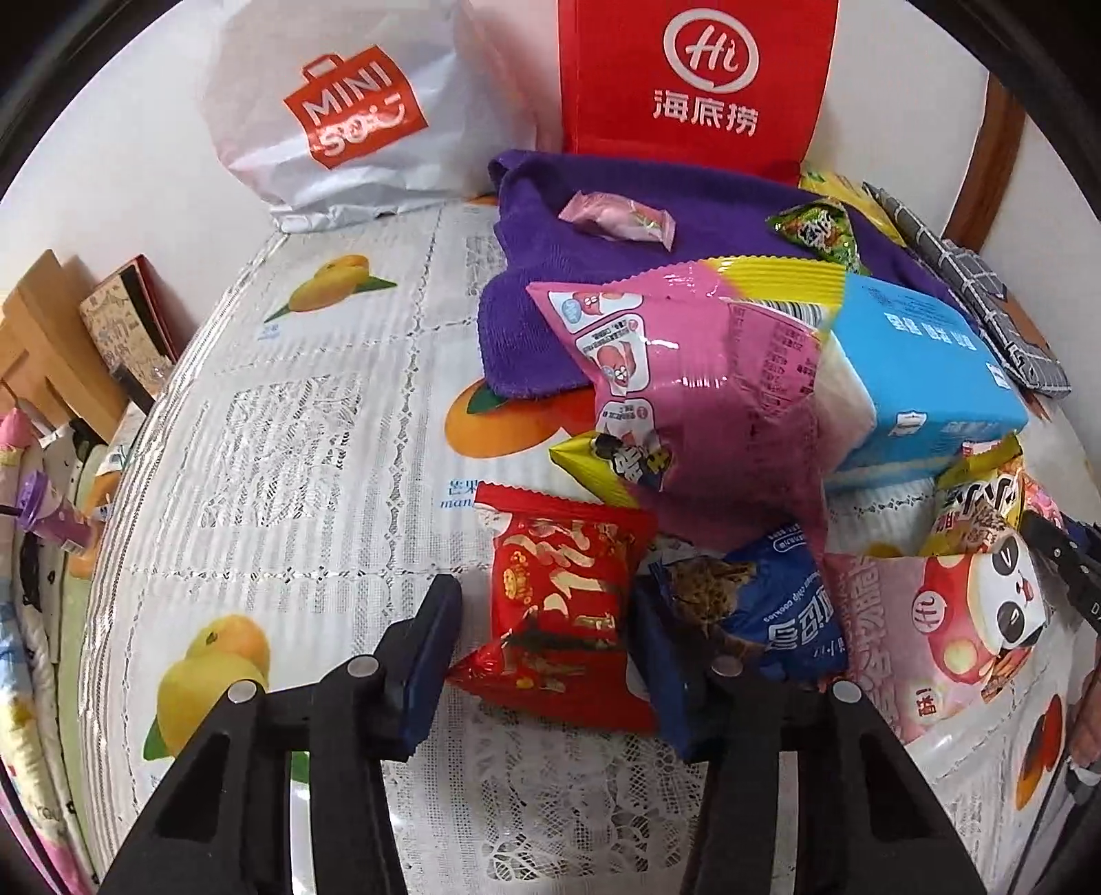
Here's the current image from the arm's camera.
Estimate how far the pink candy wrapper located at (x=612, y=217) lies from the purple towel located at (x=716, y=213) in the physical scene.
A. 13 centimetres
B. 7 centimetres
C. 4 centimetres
A. 13 centimetres
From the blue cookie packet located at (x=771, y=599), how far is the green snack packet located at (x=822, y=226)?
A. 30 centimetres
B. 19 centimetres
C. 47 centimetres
A. 30 centimetres
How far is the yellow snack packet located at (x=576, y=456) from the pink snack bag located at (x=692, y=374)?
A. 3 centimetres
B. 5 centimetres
B. 5 centimetres
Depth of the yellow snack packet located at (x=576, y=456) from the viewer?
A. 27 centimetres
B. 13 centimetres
B. 13 centimetres
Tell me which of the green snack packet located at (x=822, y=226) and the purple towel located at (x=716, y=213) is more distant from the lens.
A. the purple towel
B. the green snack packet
A. the purple towel
